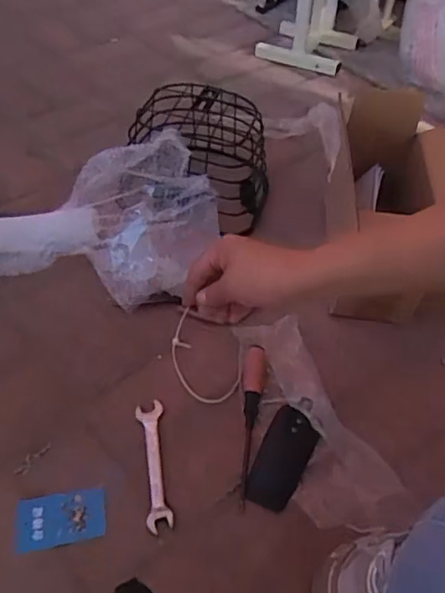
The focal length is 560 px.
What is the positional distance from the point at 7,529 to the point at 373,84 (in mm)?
1087

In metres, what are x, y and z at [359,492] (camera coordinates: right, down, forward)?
(0.148, 0.211, 0.608)

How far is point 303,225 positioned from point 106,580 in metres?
0.612

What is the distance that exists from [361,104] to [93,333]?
505 mm

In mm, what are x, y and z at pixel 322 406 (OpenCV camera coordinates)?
(120, 132, 675)

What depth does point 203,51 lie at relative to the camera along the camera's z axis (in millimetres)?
1284

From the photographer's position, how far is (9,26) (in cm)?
120.4

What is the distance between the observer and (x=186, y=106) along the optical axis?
36.14 inches

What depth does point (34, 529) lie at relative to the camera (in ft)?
1.947

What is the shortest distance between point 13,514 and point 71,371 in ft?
0.589

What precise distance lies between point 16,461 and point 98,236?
31.9 cm

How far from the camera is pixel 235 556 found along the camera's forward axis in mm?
588

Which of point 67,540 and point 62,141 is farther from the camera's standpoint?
point 62,141

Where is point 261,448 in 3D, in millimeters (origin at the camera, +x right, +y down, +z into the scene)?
(46, 178, 664)

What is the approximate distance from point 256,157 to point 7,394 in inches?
21.59

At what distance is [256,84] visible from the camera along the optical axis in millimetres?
1250

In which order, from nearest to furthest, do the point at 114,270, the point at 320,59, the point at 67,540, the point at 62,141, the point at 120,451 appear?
1. the point at 67,540
2. the point at 120,451
3. the point at 114,270
4. the point at 62,141
5. the point at 320,59

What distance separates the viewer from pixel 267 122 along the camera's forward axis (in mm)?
1068

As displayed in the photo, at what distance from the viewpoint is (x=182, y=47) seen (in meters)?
1.270

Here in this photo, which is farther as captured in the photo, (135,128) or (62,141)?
(62,141)

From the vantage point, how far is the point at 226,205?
0.866 m

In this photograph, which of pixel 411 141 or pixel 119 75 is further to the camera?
pixel 119 75

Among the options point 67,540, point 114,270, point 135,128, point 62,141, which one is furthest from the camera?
point 62,141
